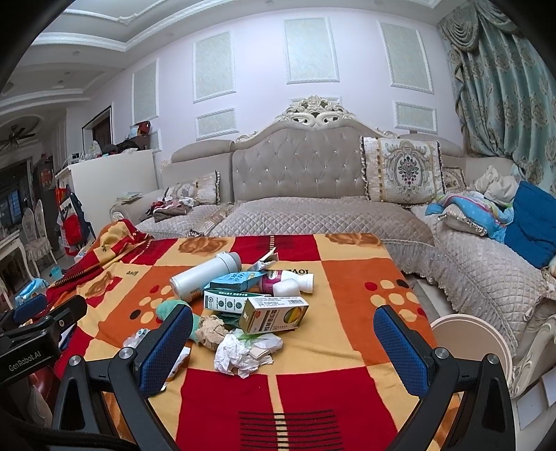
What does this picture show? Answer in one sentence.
A robot gripper's view of a bedroom, with boxes, bottles and crumpled items piled on a colorful patterned blanket in front of a large tufted headboard.
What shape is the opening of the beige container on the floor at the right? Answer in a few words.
Round
What distance is the yellow box at pixel [276, 313] from the camera at?
1.0 feet
The point at [345, 193] is less than 2 feet from camera, true? True or false?
false
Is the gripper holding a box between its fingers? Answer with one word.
No
